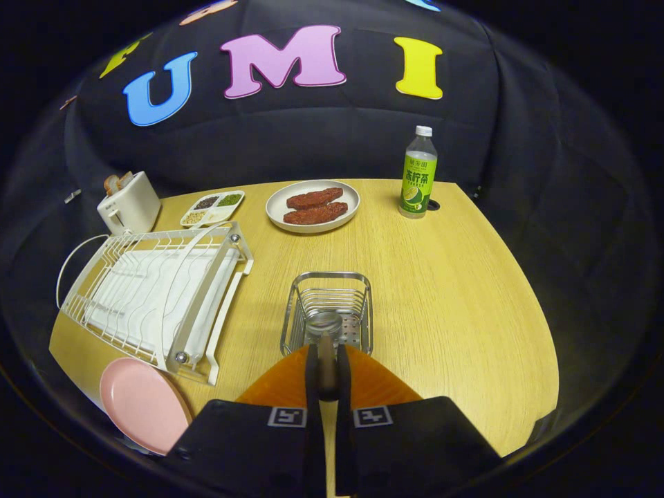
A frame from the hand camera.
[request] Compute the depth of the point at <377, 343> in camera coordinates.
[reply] About 254 mm.
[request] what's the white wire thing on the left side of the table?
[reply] it's a dish rack.
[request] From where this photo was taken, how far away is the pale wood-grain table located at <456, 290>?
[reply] About 303 mm.
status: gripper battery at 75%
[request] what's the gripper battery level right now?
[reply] it's at 75%
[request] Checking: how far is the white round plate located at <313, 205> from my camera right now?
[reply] About 481 mm.
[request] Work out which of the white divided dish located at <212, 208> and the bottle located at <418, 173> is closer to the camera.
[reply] The bottle.
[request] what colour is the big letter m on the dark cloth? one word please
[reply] purple
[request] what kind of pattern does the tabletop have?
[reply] a light wood grain
